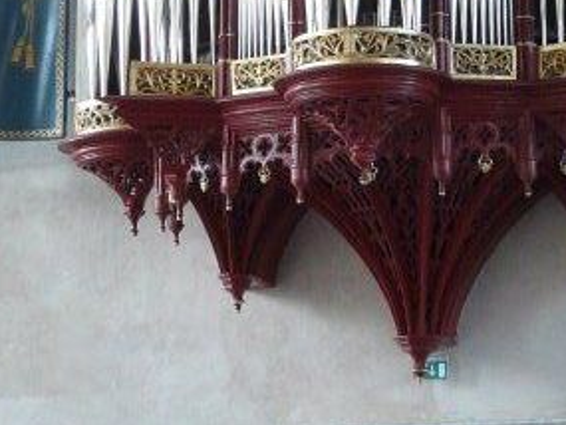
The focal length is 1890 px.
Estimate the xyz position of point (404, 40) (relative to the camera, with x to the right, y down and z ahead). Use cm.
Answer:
(76, -108, 1185)

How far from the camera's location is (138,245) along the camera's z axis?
46.2 ft

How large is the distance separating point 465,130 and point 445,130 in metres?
0.14

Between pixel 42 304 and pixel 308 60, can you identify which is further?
pixel 42 304

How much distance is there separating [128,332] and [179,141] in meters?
1.98

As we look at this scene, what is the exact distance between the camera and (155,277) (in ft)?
46.0

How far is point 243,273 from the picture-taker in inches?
533

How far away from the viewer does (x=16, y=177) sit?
1448 centimetres

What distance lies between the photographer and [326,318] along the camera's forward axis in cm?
1359

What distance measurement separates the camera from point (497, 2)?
12.4 metres

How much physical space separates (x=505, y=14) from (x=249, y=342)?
3134mm

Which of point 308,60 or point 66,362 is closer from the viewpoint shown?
point 308,60

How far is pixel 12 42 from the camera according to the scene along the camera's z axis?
1377cm

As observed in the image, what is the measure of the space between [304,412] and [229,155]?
7.04 ft

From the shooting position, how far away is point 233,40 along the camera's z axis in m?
12.6

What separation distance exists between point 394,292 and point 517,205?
3.46ft

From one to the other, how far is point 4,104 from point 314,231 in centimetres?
238

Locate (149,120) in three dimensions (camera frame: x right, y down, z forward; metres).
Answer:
(-0.87, -0.61, 12.55)

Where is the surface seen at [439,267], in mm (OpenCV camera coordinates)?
(1080, 377, 13002)

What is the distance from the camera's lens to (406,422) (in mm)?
13268
